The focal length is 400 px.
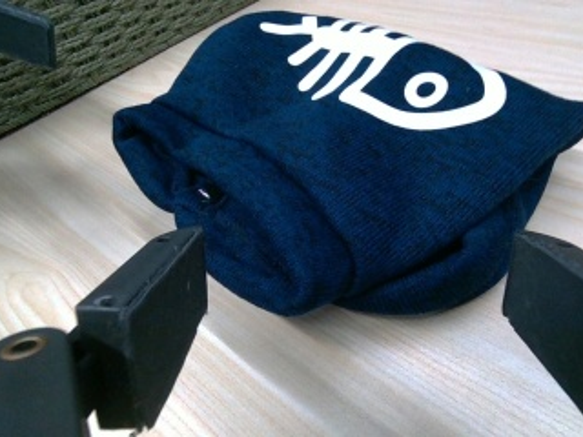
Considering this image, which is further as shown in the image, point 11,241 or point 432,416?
point 11,241

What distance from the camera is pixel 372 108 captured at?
0.185m

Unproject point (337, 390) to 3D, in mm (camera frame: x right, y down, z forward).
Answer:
(17, 64, 146)

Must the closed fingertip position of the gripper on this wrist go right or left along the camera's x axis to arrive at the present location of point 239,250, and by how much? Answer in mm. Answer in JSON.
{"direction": "left", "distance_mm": 37}

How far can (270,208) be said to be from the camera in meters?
0.154

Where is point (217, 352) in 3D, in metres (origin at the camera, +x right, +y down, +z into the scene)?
(-0.030, 0.055, 0.166)

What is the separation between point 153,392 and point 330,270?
7.7cm

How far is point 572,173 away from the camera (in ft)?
0.639

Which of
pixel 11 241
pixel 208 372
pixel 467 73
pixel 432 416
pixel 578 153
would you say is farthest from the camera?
pixel 11 241

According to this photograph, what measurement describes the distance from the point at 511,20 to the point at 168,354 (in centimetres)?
36.5

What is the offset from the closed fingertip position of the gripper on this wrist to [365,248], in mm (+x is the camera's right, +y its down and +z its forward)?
(11, 4, 31)

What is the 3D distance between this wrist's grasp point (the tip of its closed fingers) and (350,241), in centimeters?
3.2

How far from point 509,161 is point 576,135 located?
3.8cm

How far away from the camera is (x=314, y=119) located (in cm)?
18.4

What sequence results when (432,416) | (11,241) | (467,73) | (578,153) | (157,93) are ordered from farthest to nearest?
(157,93) > (11,241) > (578,153) > (467,73) > (432,416)

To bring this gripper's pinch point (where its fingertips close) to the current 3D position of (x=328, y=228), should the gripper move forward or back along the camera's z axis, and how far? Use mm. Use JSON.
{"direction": "forward", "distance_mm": 37}

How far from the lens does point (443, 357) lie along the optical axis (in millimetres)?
146

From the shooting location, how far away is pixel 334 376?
0.150 meters

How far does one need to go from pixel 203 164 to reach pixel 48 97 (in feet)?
0.716

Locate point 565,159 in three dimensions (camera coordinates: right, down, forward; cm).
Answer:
(14.7, -3.2, 20.2)

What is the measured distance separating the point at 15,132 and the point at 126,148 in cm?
17.3

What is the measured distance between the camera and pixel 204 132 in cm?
21.9

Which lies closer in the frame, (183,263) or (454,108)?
(183,263)

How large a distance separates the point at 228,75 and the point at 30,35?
0.323 feet

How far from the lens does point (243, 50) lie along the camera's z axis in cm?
23.4

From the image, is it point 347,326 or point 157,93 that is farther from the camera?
point 157,93

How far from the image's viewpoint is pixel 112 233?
0.225m
